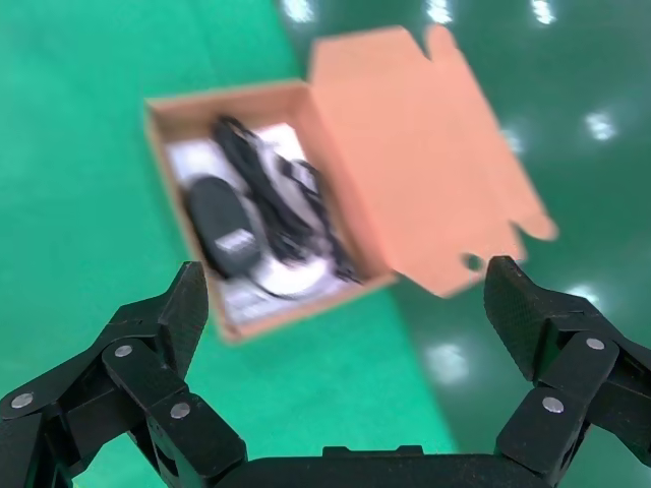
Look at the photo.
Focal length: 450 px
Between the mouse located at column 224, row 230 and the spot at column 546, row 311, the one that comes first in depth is the spot at column 546, row 311.
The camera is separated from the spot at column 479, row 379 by 52.2 cm.
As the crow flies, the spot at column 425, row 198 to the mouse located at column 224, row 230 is 22.1 cm.
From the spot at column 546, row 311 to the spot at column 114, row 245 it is 39.4 cm.
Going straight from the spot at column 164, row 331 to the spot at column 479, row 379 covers 48.7 cm.
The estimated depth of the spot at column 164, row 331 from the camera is 11.0 cm.
